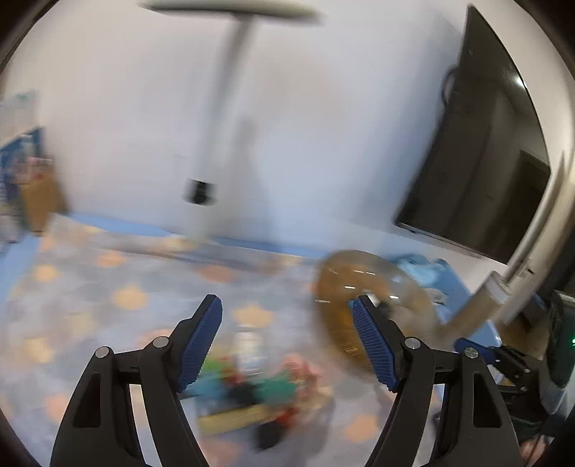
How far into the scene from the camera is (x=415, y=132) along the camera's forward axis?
14.37 inches

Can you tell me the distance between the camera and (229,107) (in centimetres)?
30.2

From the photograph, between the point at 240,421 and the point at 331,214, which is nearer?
the point at 240,421

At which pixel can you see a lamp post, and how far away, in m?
(222,118), 0.310 m

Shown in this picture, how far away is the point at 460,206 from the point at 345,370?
1.350ft

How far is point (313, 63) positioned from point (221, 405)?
50.0 centimetres

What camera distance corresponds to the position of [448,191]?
34.3cm

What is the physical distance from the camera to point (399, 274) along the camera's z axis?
42.0 cm

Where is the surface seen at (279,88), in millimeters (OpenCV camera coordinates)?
(-9, -244, 296)

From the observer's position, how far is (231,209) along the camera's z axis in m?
0.412

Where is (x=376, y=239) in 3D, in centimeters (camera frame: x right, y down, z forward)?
(23.0, -0.3, 52.5)

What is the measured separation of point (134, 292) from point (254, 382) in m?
0.208

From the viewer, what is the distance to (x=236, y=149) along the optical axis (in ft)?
1.139

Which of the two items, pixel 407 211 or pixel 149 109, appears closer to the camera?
pixel 149 109

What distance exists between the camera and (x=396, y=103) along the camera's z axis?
0.327 m

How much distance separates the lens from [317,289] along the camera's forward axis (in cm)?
30.5

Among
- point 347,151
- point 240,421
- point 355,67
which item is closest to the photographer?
point 240,421

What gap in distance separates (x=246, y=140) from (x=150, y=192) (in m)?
0.205
